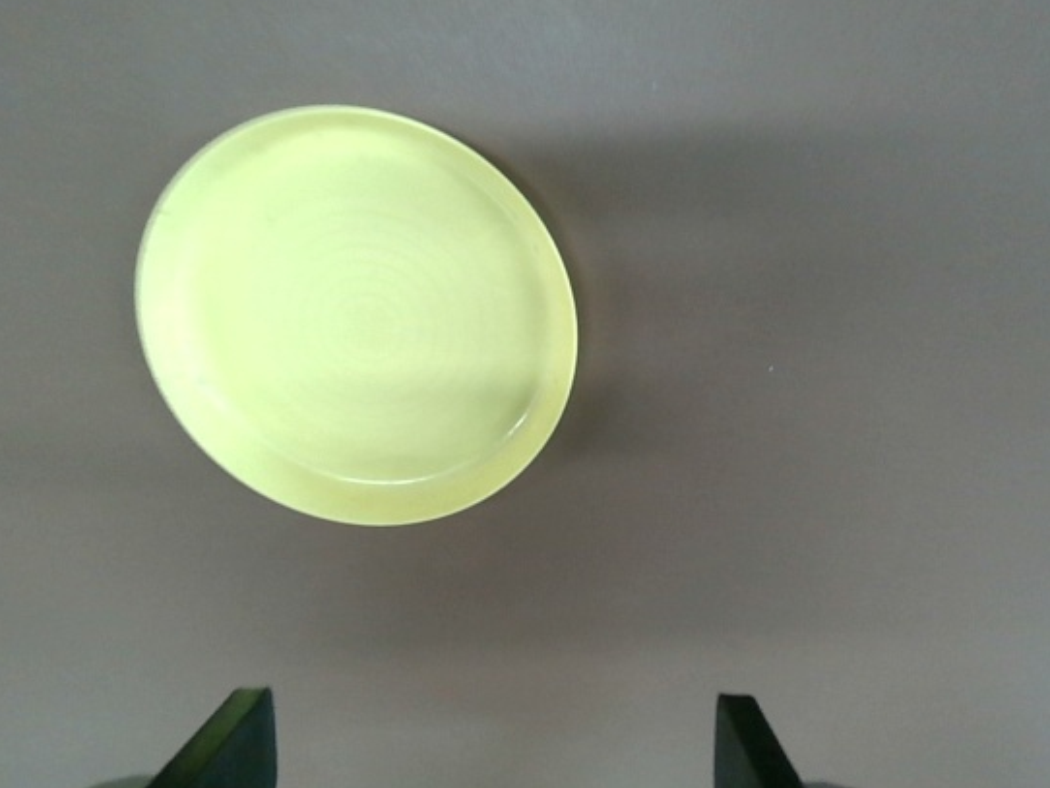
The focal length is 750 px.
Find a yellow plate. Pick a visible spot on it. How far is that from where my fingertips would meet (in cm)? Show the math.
Where the fingertips would meet: at (501, 709), depth ≈ 16.4 cm
Yellow plate: at (359, 312), depth ≈ 33.2 cm
Ahead = object depth - fingertip depth = 33.2 - 16.4 = 16.8 cm
Right of the fingertips ≈ -7.4 cm
Down from the fingertips ≈ -11.5 cm
Distance = √(ahead² + right² + down²) = √(16.8² + (-7.4)² + (-11.5)²) = 21.7 cm
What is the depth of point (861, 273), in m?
0.325
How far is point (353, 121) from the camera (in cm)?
29.5
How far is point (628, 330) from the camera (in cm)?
33.7
